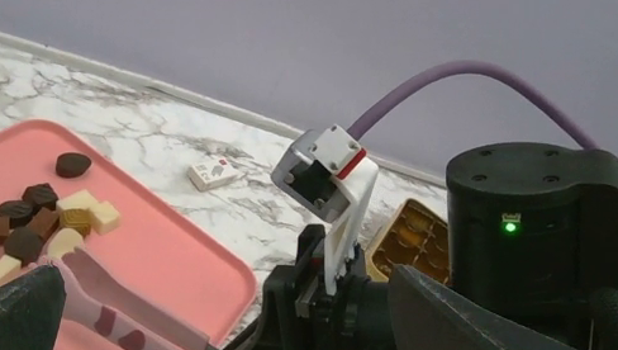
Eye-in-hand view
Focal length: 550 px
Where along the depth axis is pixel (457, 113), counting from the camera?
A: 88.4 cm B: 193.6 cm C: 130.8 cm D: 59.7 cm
A
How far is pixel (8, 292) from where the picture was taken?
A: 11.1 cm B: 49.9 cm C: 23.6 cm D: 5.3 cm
A
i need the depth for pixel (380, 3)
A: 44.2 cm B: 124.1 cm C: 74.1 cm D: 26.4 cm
C
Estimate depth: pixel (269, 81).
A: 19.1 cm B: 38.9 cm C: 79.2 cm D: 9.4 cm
C
